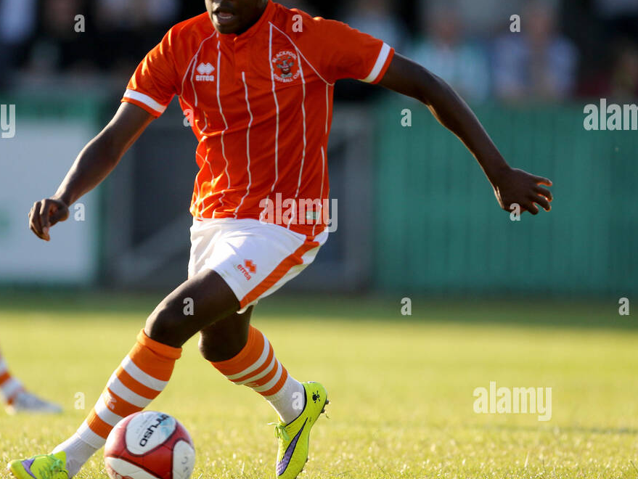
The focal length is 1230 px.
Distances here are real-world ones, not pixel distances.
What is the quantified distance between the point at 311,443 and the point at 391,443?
404 mm

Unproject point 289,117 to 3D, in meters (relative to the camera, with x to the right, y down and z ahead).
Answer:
(-0.12, -0.50, 5.01)

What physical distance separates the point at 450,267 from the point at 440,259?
160 millimetres

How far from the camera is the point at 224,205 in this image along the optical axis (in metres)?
5.01

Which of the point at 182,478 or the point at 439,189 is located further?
the point at 439,189

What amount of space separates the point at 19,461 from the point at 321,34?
2.06m

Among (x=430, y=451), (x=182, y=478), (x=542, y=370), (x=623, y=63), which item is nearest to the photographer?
(x=182, y=478)

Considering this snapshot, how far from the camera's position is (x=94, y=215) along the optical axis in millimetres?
14716

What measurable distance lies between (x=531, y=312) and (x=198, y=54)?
9631 millimetres

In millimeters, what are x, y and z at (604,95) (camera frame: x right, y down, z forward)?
(3595, -1811, 15480)

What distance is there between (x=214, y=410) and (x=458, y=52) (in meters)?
8.84

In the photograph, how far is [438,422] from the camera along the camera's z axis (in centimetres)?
694

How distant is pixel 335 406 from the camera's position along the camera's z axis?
7548 millimetres

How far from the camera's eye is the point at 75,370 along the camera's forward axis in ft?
29.2

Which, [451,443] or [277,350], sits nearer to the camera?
[451,443]

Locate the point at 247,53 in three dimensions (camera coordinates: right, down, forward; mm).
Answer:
(-291, -755, 4969)

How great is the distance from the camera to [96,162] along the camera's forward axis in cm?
485

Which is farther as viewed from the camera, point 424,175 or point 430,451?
point 424,175

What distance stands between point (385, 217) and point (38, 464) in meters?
10.8

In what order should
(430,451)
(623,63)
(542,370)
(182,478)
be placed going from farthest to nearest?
(623,63)
(542,370)
(430,451)
(182,478)

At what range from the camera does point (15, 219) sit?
14.4m

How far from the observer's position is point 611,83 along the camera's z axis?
15.7 meters

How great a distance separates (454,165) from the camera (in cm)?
1516
